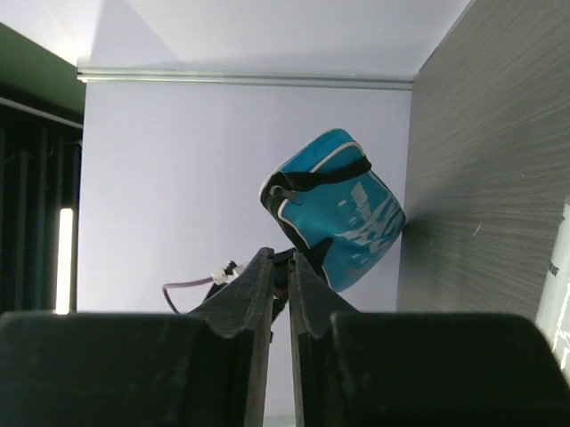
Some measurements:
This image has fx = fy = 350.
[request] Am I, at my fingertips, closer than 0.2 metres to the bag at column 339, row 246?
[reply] No
